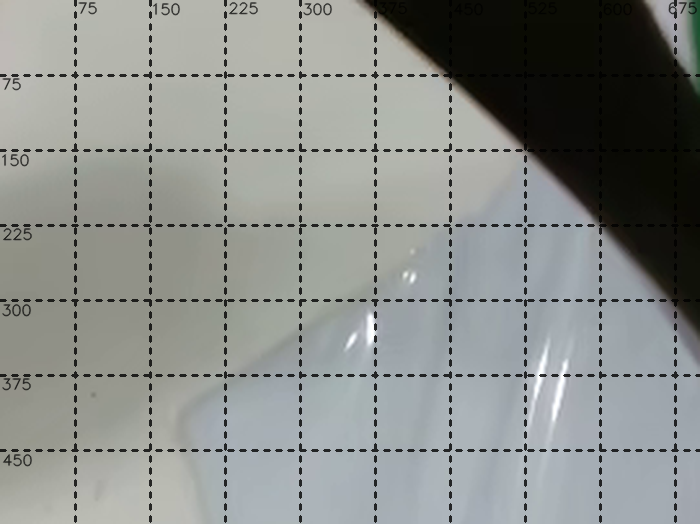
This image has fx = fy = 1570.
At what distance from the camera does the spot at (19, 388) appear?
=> 0.449m
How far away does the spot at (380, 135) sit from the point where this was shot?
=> 0.425m
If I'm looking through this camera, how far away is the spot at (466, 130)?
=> 0.408m
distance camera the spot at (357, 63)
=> 0.447m
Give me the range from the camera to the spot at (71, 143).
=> 0.506m
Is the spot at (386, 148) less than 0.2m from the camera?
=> no
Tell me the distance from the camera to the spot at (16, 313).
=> 0.470m
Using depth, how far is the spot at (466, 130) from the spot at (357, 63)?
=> 0.053m
